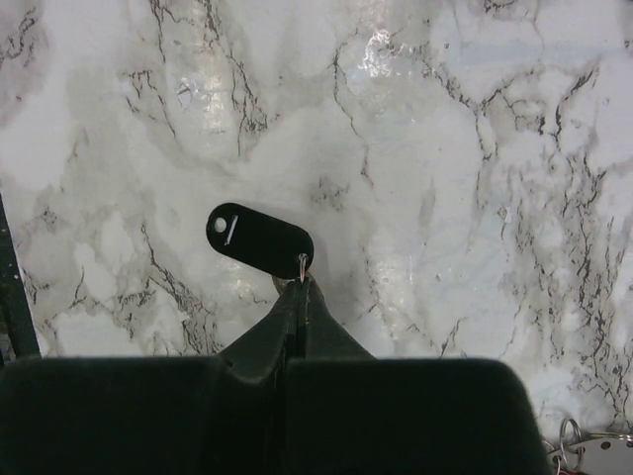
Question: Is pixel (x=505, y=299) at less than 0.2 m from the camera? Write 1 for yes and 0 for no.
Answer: 1

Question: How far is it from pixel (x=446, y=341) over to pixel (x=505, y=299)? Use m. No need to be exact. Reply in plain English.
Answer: The straight-line distance between pixel (x=446, y=341) and pixel (x=505, y=299) is 0.03 m.

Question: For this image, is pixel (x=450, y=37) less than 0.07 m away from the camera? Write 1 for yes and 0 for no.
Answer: 0

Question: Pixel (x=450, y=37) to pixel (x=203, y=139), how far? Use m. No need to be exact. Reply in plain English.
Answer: A string stretched from pixel (x=450, y=37) to pixel (x=203, y=139) would measure 0.10 m.

